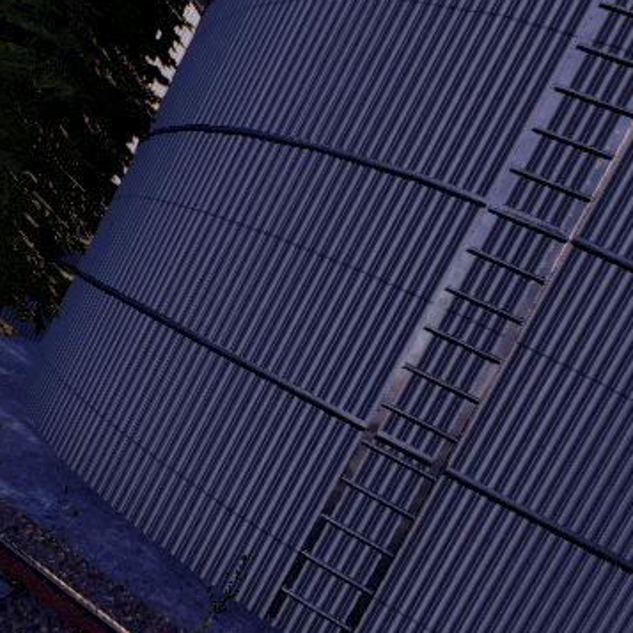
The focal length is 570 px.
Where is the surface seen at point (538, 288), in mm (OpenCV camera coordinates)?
(2468, -252, 6923)

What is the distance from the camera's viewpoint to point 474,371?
7.10m

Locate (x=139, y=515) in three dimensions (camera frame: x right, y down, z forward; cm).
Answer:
(-255, 285, 754)

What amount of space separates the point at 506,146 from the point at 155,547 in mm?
6815

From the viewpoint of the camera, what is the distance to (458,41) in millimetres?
8105

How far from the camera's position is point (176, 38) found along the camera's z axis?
1495 centimetres

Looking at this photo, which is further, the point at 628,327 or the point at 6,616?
the point at 628,327

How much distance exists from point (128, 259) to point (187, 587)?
5.63 m

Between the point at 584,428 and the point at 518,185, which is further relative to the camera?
the point at 518,185

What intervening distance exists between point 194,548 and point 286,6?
8381mm

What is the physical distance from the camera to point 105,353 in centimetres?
905

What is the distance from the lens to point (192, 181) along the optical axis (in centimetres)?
945

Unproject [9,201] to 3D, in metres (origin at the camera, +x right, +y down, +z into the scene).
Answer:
(-6.25, -2.28, 11.30)

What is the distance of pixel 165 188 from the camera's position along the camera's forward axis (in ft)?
32.3

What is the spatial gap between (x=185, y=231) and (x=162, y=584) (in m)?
5.30

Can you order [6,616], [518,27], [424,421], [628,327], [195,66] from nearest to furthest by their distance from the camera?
[6,616]
[424,421]
[628,327]
[518,27]
[195,66]

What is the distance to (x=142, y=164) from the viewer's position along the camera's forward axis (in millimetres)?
11115

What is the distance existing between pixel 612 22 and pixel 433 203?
2838 mm

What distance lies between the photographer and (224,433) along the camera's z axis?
7.51 meters

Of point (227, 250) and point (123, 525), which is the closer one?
point (123, 525)

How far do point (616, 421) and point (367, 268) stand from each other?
347 cm

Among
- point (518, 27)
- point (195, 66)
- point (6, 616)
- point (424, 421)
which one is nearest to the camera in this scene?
point (6, 616)

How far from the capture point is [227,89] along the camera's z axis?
985 cm
